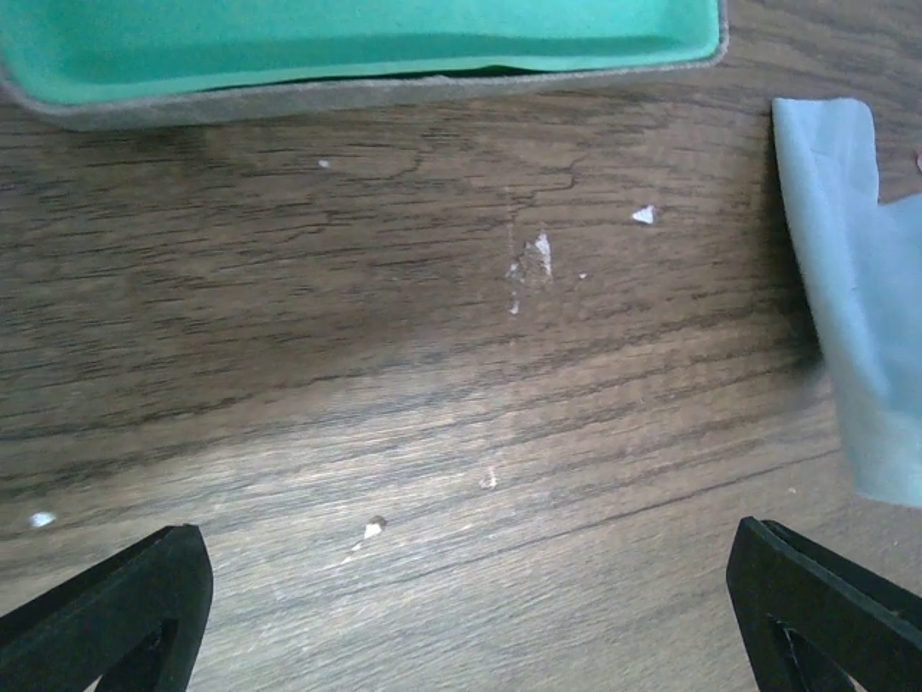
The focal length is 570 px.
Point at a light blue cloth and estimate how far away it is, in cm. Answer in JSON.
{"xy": [856, 244], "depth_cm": 19.3}
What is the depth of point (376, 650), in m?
0.146
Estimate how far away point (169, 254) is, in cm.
11.4
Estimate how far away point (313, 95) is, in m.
0.109
